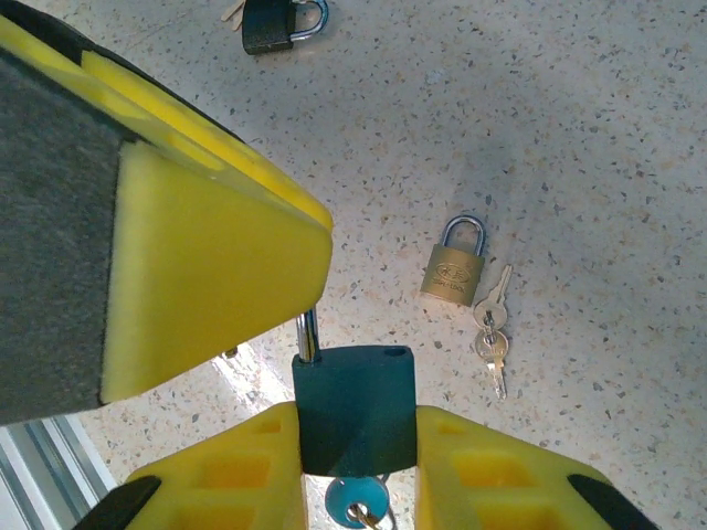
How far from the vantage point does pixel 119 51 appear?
282mm

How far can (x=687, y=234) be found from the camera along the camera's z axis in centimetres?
18.7

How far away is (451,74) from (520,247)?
97mm

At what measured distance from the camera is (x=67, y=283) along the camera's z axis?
49 millimetres

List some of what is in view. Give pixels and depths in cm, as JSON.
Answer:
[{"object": "brass padlock", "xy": [453, 271], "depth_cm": 20.0}, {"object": "dark padlock", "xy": [356, 403], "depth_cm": 8.5}, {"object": "speckled table", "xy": [619, 133], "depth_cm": 20.0}, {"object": "black padlock", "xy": [271, 20], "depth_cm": 24.2}, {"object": "blue-capped key", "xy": [354, 499], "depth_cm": 9.0}]

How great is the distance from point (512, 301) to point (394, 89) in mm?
126

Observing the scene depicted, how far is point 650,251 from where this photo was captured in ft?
0.62

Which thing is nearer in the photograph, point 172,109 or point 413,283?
point 172,109

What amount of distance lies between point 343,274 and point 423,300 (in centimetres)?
4.4

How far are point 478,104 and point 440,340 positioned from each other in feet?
0.39

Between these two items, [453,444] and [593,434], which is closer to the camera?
[453,444]

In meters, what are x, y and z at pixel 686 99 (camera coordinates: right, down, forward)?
(0.150, -0.077, 0.194)

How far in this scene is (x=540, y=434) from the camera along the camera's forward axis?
192 millimetres

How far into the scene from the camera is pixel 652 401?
18.3cm

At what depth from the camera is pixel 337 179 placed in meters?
0.23

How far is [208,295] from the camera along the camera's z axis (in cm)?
6.1

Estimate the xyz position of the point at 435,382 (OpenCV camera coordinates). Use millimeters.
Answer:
(38, 54, 206)

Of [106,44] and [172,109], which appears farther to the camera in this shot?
[106,44]
